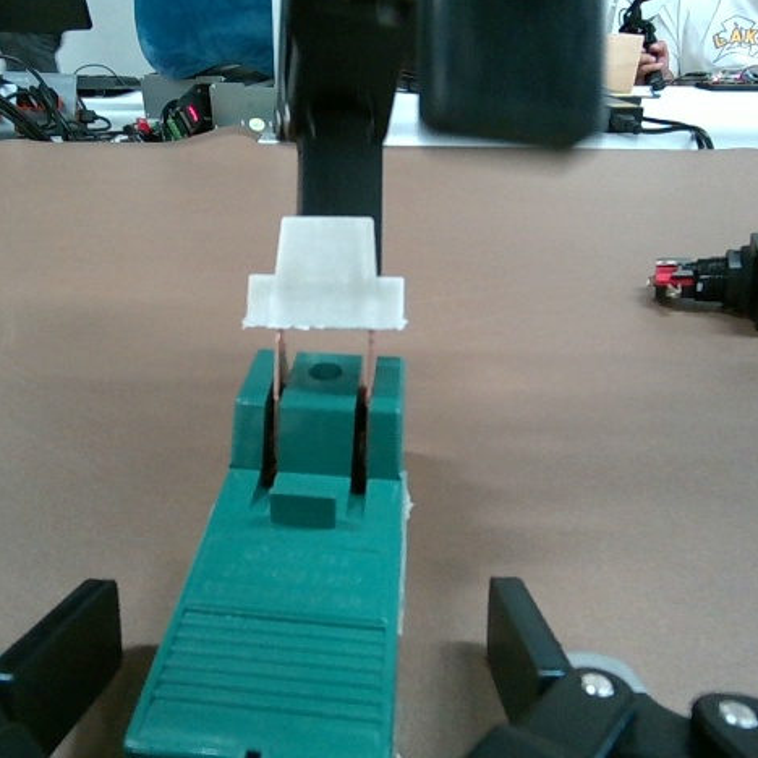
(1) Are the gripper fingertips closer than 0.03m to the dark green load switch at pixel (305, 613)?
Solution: no
